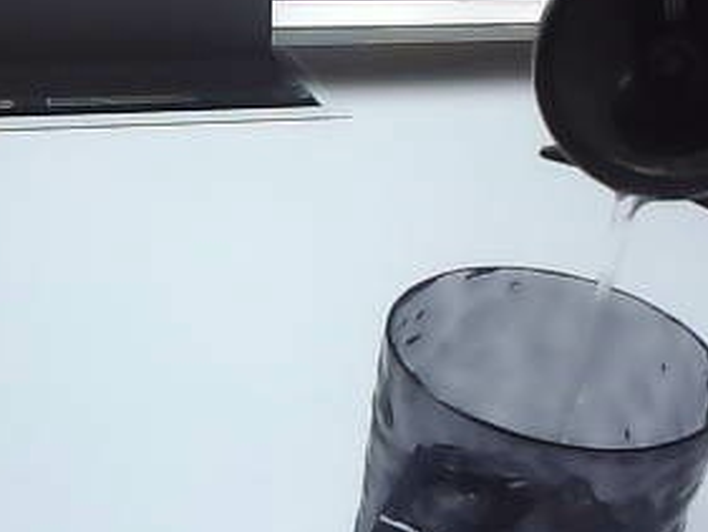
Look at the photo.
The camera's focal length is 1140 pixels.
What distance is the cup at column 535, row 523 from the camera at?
approximately 23.9 centimetres
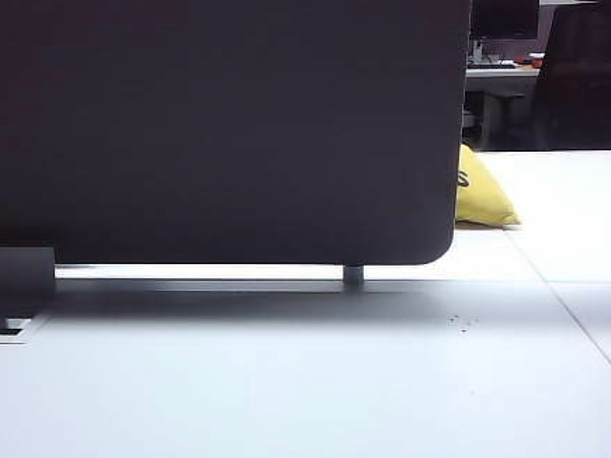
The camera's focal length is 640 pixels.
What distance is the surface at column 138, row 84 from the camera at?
approximately 61.6 centimetres
